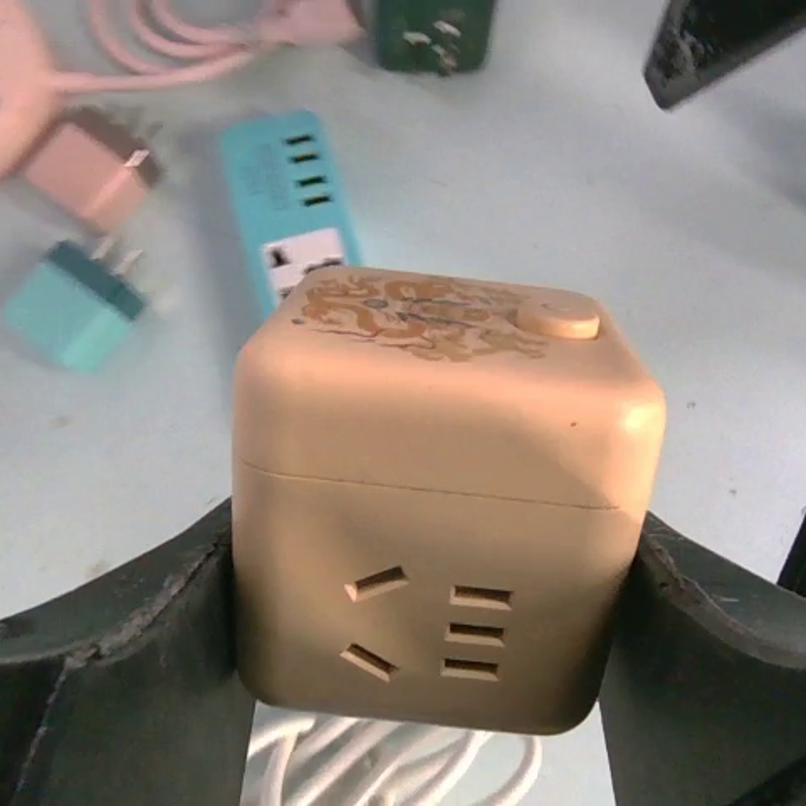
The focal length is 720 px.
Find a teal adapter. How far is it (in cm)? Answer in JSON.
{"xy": [74, 306], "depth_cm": 30.8}
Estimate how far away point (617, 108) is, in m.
0.378
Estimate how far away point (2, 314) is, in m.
0.331
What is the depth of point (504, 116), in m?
0.372
